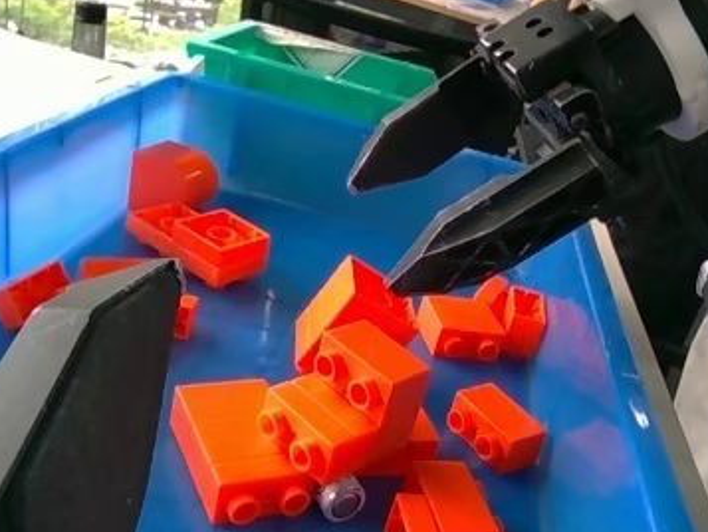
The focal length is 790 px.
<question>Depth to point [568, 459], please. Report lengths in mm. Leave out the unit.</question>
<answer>252</answer>
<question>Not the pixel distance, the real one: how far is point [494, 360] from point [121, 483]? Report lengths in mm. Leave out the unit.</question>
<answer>275</answer>
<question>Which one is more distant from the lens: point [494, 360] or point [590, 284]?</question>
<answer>point [494, 360]</answer>
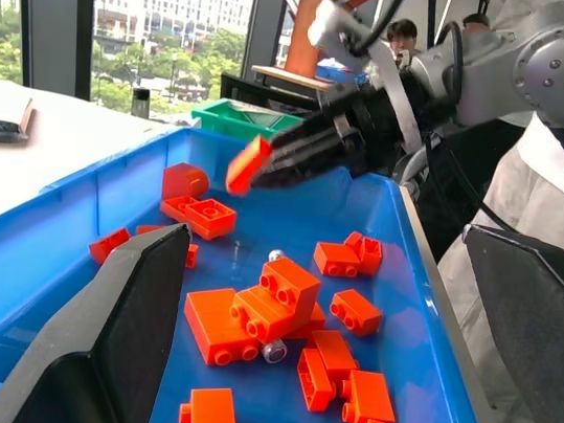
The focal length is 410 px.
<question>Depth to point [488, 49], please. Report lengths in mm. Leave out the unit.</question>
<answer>255</answer>
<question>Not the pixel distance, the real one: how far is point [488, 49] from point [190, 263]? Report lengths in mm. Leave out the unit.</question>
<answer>251</answer>
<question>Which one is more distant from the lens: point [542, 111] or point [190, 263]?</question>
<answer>point [190, 263]</answer>
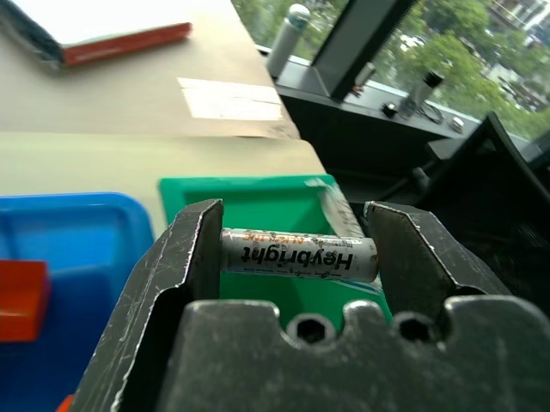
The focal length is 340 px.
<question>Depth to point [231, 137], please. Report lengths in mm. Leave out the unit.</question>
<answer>328</answer>
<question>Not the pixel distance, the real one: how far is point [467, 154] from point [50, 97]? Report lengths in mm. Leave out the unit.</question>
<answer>844</answer>
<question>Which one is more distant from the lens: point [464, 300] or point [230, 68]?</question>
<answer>point [230, 68]</answer>
